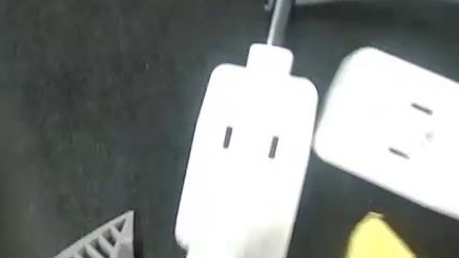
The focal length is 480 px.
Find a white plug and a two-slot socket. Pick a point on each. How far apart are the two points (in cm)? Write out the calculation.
White plug: at (252, 138), depth ≈ 11.8 cm
Two-slot socket: at (229, 129), depth ≈ 11.9 cm
Offset in the image plane ≈ 0.6 cm
Depth offset = 11.9 − 11.8 = 0.1 cm
Total distance = √(offset in the image plane² + depth offset²) = √(0.6² + 0.1²) = 0.6 cm
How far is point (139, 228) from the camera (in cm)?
14.3
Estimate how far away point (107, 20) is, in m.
0.138
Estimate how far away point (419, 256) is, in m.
0.140
